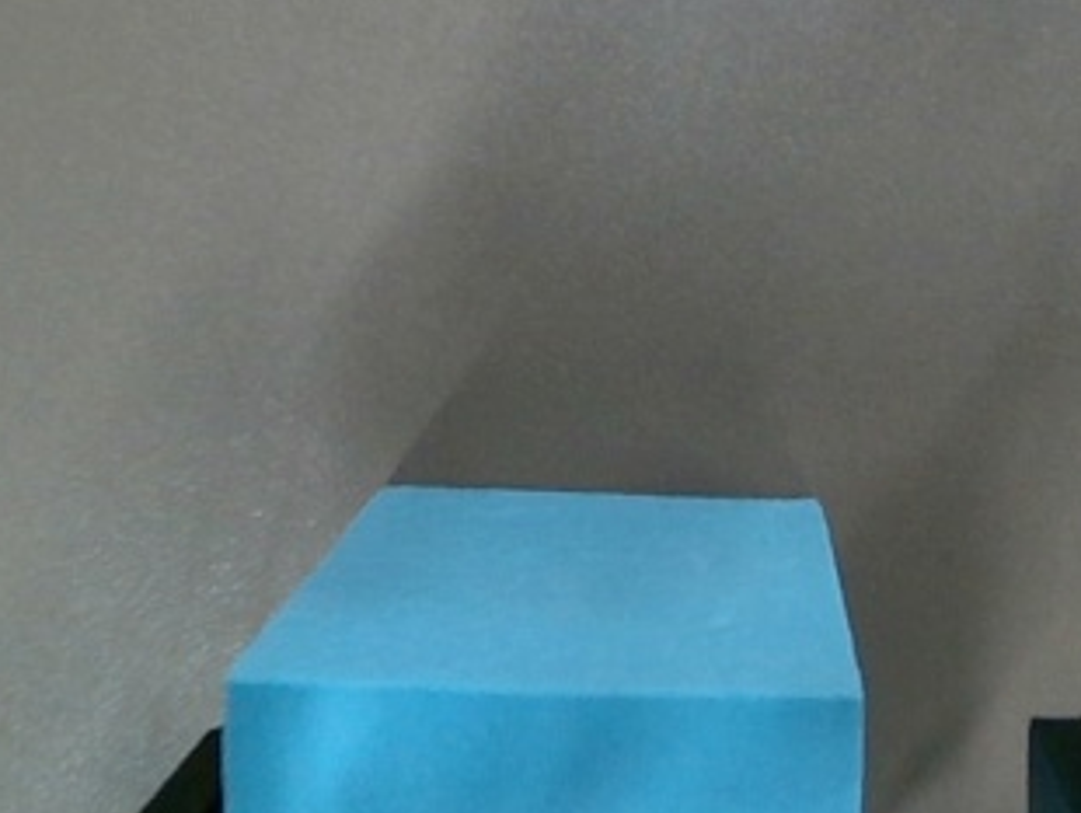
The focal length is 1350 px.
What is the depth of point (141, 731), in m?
0.184
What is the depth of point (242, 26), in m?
0.171
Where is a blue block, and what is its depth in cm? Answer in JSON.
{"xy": [545, 727], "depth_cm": 12.1}
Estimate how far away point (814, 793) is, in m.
0.122
